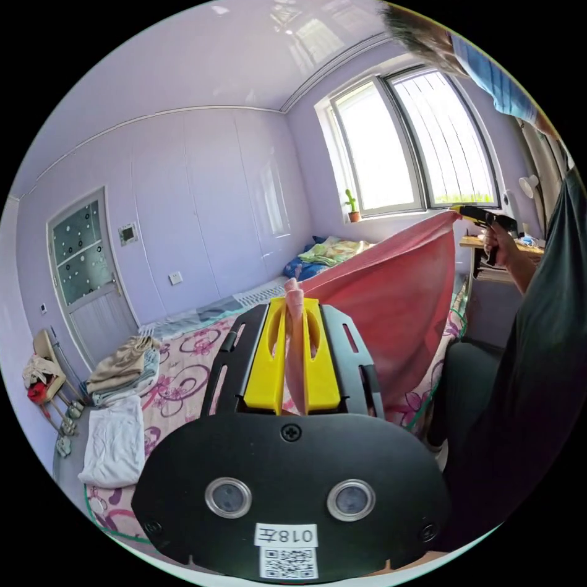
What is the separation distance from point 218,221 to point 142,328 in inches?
52.30

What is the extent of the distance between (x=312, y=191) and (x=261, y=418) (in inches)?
95.28

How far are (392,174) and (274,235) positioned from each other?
1438 mm

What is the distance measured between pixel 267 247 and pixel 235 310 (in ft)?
3.028

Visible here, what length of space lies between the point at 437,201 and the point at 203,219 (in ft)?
7.453

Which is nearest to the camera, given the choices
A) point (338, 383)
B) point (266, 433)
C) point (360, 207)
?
point (266, 433)

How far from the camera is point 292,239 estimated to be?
2130 mm

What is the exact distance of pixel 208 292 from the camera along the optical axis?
1716 millimetres

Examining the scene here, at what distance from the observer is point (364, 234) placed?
169.0 cm

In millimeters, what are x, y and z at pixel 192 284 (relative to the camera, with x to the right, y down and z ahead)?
(-1036, -100, 1619)

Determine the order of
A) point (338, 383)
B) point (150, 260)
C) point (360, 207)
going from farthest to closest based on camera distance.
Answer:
point (360, 207), point (150, 260), point (338, 383)

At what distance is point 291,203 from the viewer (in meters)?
2.048

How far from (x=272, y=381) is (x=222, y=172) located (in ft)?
7.050

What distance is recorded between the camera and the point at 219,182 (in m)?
1.556

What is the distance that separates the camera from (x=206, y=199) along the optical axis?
1.533 meters

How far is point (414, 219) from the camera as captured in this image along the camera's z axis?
1217 millimetres

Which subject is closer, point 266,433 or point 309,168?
point 266,433

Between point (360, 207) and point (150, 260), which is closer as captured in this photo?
point (150, 260)

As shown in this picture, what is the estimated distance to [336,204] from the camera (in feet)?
6.028

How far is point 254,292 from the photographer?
1.723 metres

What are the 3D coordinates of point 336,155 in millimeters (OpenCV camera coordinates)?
(497, -1611, 1625)

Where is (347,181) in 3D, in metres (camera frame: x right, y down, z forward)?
(0.611, -1.272, 1.688)
